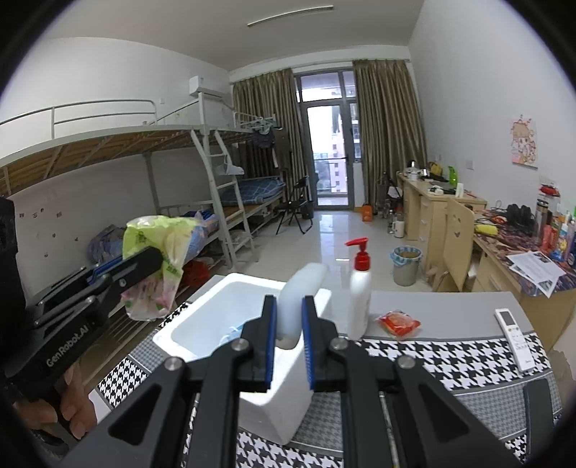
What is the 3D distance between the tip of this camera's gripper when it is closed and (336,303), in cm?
40.0

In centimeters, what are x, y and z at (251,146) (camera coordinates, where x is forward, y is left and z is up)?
(381.2, 69.8, 185.4)

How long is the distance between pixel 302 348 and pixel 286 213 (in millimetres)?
3596

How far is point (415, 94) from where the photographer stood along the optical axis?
8.346 ft

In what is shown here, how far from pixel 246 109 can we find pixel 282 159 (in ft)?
4.406

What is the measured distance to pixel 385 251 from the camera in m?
2.303

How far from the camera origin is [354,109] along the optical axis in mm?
3161

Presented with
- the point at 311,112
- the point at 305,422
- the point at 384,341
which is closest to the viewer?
the point at 305,422

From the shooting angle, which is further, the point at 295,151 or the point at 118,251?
the point at 295,151

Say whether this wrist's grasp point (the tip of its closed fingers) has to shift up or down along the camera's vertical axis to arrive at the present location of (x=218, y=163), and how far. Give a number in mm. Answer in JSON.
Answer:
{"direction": "up", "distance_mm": 852}

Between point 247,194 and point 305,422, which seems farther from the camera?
point 247,194

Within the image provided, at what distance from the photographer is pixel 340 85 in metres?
3.036

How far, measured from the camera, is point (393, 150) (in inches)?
120.76

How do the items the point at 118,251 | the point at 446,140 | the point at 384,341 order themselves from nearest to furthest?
1. the point at 384,341
2. the point at 118,251
3. the point at 446,140

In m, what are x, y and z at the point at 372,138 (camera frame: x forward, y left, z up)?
(3.104, -1.351, 1.733)

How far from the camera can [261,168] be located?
12.799 ft

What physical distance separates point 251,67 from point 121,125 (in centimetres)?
279.9

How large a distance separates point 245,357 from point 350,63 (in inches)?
167.18

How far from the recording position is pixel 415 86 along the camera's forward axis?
8.164 feet

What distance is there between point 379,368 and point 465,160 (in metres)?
2.462

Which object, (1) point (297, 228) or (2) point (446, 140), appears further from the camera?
(1) point (297, 228)

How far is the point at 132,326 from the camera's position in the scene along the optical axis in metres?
1.338

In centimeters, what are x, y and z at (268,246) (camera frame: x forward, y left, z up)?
(276.6, 25.5, -1.9)

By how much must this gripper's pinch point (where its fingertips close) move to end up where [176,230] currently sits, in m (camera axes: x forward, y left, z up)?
(0.019, 0.084, 0.047)

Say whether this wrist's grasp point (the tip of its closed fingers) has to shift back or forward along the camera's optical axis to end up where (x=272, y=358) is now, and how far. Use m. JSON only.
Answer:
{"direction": "back", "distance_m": 0.053}

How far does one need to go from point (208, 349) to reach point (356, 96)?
3.902 m

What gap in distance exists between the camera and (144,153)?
2063 mm
